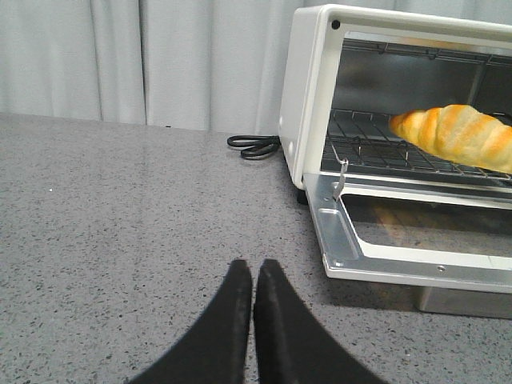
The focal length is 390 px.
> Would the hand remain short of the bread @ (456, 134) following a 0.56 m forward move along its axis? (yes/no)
no
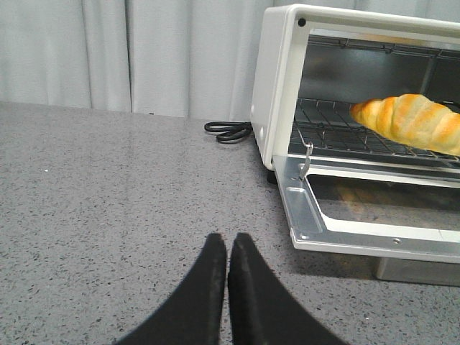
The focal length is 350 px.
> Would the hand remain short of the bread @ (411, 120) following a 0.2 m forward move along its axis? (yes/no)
yes
